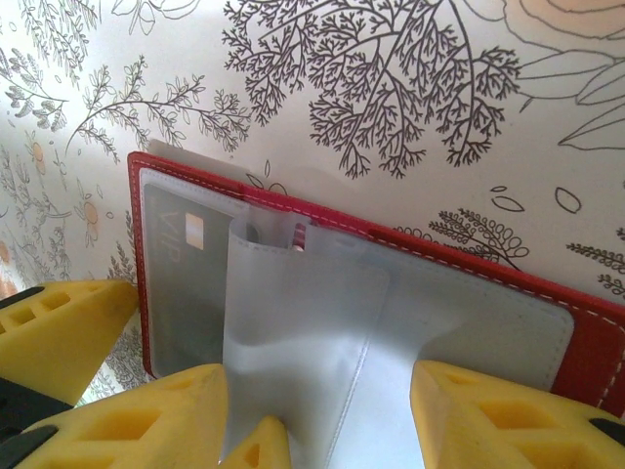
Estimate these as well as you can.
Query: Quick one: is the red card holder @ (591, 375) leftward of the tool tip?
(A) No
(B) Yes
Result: A
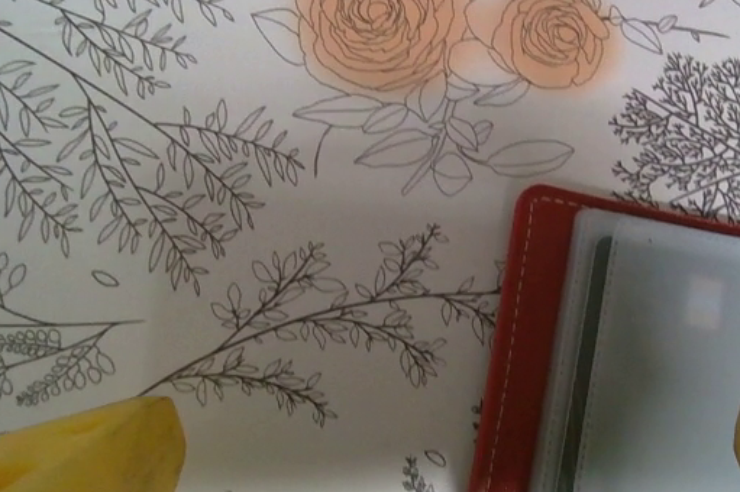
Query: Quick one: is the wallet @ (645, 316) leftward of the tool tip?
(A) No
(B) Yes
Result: A
